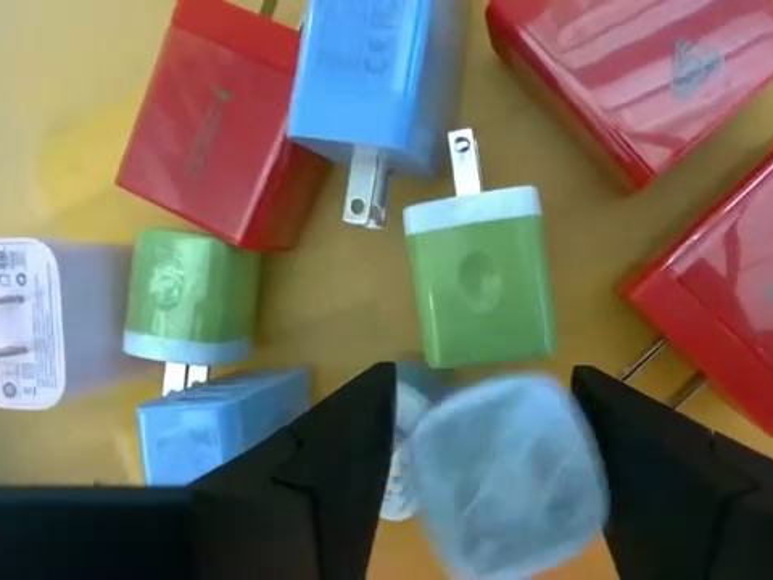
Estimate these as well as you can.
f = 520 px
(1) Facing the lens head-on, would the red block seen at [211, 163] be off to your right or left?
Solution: right
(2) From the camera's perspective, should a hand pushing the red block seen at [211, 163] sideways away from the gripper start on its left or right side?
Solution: right
